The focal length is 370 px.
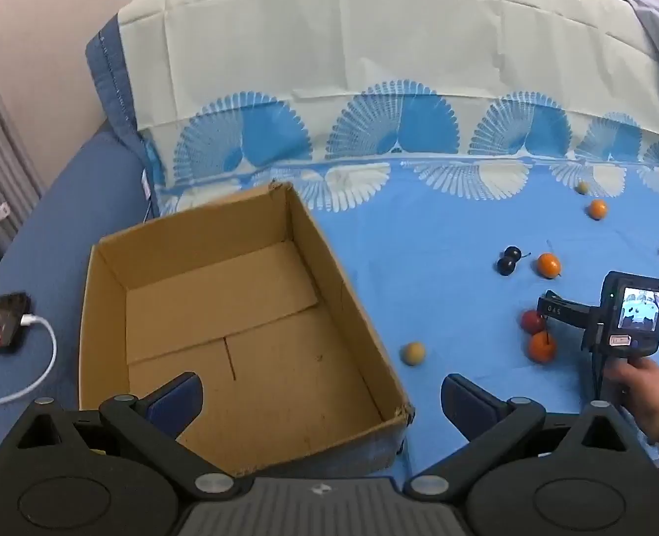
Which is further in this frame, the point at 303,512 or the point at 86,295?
the point at 86,295

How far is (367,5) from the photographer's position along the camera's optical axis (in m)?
0.53

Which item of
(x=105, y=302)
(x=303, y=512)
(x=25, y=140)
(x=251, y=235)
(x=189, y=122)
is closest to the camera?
(x=303, y=512)

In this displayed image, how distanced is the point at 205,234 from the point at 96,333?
7.85 inches

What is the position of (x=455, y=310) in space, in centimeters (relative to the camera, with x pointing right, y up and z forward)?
(17.2, -5.7, 47.8)

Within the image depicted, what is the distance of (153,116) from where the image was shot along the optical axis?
1.974 feet

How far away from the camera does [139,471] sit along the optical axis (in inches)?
2.19

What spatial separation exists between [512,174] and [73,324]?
0.80m

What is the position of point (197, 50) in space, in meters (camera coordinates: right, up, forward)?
(-0.236, 0.398, 0.549)

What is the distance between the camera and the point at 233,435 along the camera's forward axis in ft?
1.17

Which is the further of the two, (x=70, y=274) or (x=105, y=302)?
(x=105, y=302)

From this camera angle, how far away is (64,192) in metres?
0.49

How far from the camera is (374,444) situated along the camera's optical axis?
27.7 centimetres

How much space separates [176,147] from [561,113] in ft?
2.71

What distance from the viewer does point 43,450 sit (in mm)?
53

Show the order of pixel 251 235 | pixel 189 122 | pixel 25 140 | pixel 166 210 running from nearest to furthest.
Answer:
pixel 251 235
pixel 189 122
pixel 166 210
pixel 25 140

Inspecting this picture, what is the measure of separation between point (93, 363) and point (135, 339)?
0.11 metres

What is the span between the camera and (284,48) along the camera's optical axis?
0.57 m

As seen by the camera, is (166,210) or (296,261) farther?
(166,210)

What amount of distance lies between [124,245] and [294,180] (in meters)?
0.34

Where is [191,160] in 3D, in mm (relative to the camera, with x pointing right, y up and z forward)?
(-268, 212, 661)

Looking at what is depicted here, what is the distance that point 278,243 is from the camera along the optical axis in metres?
0.54

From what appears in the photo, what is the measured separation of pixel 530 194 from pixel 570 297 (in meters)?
0.25
